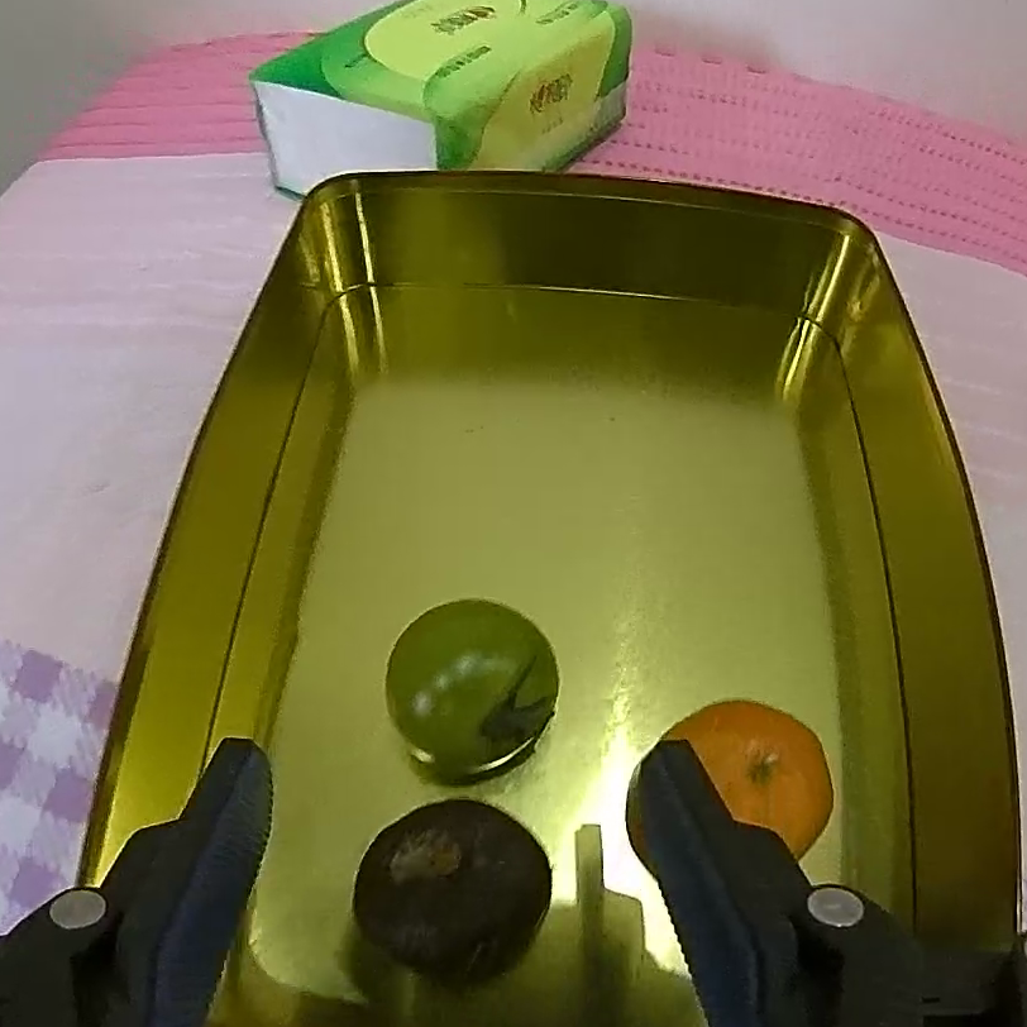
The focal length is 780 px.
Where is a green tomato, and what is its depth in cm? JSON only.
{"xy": [469, 689], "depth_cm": 15.6}
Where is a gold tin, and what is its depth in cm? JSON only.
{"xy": [941, 506], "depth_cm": 16.2}
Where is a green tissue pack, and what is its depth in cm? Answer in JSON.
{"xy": [461, 76], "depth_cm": 23.1}
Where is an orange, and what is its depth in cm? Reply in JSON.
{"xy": [764, 778], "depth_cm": 14.1}
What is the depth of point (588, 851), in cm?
16.7
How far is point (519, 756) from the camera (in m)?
0.179
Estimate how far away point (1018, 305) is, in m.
0.251
